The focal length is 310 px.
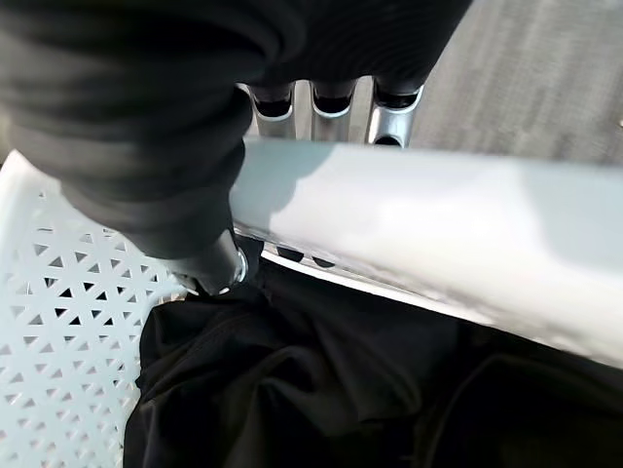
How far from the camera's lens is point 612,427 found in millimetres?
134

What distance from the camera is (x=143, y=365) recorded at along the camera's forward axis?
0.660 ft

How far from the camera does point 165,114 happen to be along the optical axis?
0.148 feet

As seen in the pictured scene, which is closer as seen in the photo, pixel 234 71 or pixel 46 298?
pixel 234 71

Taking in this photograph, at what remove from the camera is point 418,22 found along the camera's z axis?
0.211ft

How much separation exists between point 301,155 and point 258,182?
15 mm

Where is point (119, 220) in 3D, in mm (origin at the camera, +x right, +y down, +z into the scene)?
(-35, -6, 61)

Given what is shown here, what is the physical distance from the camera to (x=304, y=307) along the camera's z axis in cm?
17.6

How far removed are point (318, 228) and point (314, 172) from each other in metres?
0.016

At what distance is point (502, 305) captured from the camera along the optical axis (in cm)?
7.3

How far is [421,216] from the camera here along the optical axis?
7.4 centimetres

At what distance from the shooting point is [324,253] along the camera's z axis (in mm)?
96

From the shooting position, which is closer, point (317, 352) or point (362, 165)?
point (362, 165)

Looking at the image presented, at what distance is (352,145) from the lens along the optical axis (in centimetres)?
8.6

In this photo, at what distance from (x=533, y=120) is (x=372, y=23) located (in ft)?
2.479

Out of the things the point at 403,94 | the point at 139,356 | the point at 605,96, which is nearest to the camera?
the point at 403,94

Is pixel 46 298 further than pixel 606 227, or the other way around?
pixel 46 298

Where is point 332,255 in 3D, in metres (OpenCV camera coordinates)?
(0.012, 0.002, 0.095)

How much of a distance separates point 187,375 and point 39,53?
0.176 meters

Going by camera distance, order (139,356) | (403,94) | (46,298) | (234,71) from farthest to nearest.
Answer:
1. (139,356)
2. (46,298)
3. (403,94)
4. (234,71)

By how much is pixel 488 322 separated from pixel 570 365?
0.314 ft

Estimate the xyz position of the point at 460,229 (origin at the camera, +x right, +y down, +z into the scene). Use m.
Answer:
(0.038, -0.004, 0.071)

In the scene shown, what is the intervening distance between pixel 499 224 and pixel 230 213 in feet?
0.206
